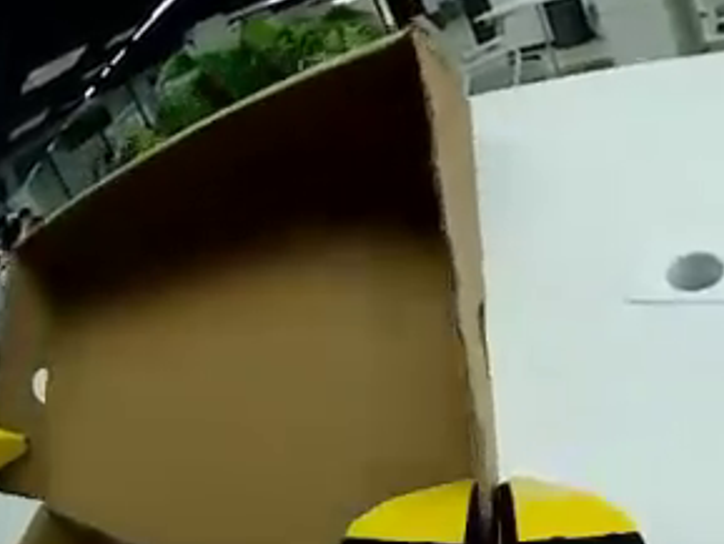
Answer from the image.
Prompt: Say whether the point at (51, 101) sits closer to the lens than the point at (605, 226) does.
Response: Nope

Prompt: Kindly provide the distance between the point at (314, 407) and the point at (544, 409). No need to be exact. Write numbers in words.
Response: Fifteen centimetres

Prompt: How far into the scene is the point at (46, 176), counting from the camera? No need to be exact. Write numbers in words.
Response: Five hundred forty-five centimetres

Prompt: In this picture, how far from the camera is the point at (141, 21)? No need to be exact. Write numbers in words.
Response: Five hundred thirty-three centimetres

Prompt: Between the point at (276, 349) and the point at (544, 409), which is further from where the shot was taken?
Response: The point at (544, 409)

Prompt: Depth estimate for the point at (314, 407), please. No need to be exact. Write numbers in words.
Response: Eighteen centimetres

